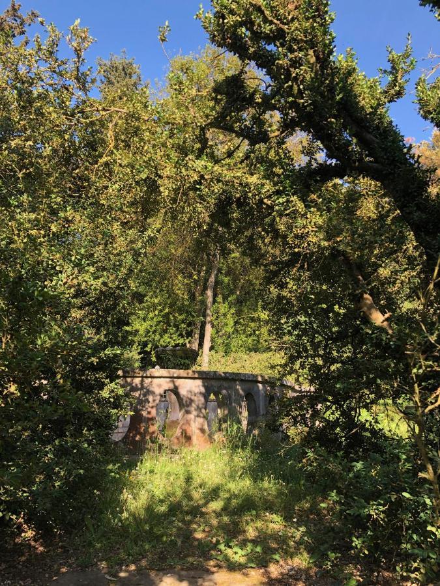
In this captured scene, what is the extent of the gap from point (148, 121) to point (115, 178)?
1136 millimetres

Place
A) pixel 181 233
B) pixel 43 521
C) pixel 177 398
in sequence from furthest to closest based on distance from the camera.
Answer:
1. pixel 181 233
2. pixel 177 398
3. pixel 43 521

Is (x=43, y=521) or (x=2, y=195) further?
(x=2, y=195)

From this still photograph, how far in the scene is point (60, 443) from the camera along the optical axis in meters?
5.03

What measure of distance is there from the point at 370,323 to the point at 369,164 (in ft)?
8.85

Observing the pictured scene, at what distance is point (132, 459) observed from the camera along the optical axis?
839 centimetres

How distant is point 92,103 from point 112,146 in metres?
0.79

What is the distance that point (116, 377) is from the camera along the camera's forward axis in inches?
250

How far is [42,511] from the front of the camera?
4801 millimetres

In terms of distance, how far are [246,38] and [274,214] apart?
2989 millimetres

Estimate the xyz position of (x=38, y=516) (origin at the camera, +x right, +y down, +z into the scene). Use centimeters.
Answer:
(-206, 254, 487)

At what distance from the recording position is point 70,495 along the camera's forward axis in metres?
5.16

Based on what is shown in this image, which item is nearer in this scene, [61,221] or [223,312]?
[61,221]

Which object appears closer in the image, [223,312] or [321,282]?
[321,282]

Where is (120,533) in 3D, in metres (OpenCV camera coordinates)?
(-1.21, 2.95, 5.26)

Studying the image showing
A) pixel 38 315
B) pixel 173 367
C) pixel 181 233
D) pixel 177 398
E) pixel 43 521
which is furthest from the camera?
pixel 173 367

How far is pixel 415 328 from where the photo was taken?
16.1ft

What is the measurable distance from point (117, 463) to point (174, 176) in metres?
4.50

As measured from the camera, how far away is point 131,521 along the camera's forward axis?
5.48 metres

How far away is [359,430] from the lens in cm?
595

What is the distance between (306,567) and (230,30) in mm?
7547

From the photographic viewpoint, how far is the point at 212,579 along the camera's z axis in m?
4.33

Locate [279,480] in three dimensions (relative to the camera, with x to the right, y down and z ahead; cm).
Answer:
(102, 321, 733)
